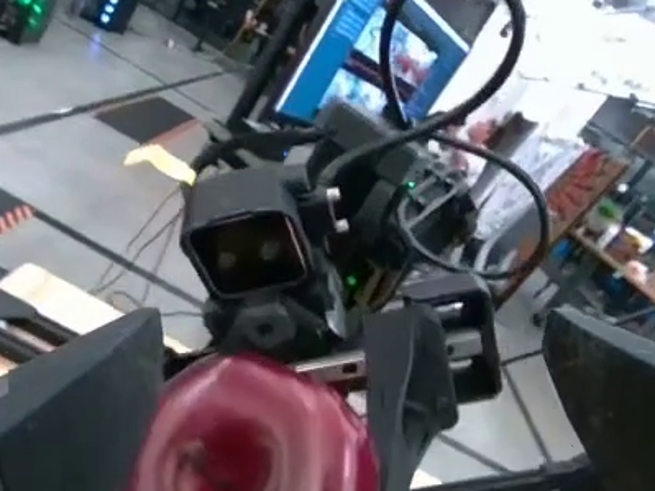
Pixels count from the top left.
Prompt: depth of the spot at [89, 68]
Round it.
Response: 4.37 metres

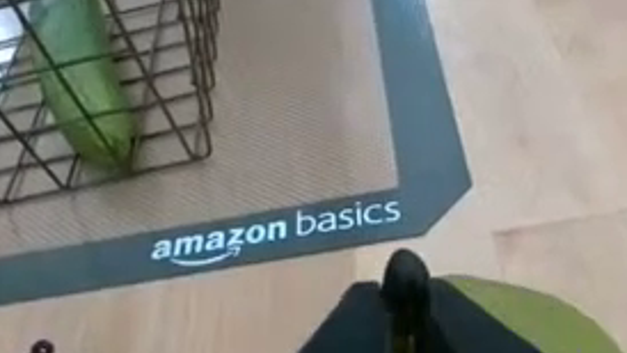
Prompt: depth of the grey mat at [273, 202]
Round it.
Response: 0.28 metres

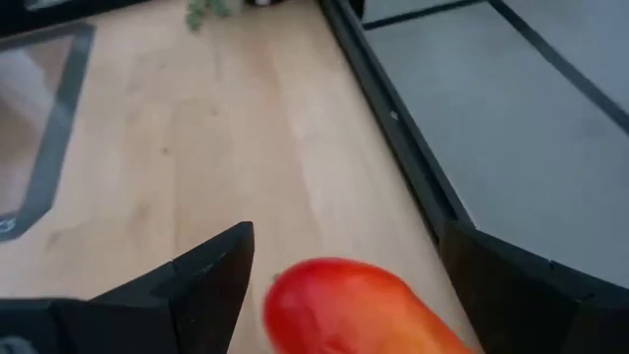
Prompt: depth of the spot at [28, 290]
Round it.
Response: 0.20 metres

